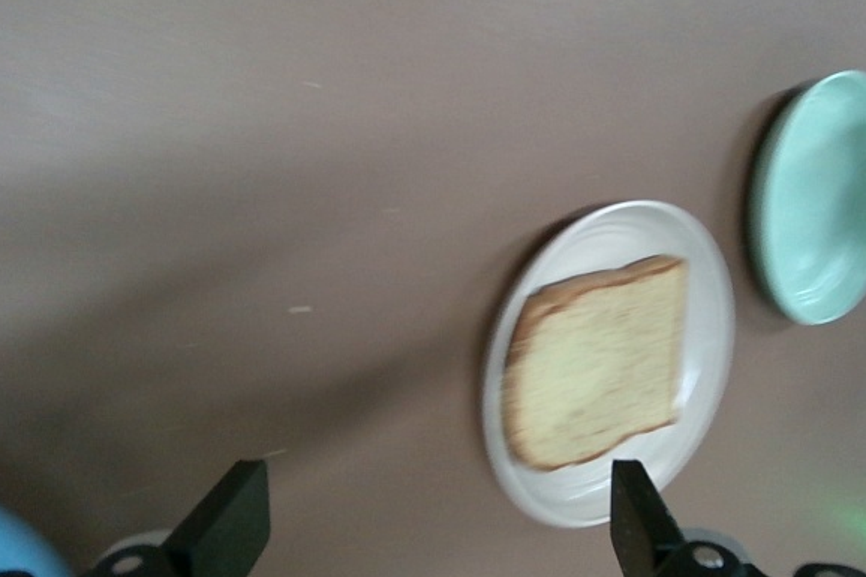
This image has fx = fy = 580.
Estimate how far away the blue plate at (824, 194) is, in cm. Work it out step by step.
Real size ≈ 19.7 cm
Edges: (808, 322), (841, 72)
Size in pixels = √((841 − 808)² + (322 − 72)²) = 252 px
Depth = focal length × real size / size in pixels = 580 × 19.7 / 252 = 45.3 cm
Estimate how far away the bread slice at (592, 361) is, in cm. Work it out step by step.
Real size ≈ 11.7 cm
Edges: (585, 461), (599, 271)
Size in pixels = √((599 − 585)² + (461 − 271)²) = 191 px
Depth = focal length × real size / size in pixels = 580 × 11.7 / 191 = 35.5 cm
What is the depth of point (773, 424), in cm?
50.5
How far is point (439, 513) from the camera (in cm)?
32.1
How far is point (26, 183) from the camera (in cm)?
20.3
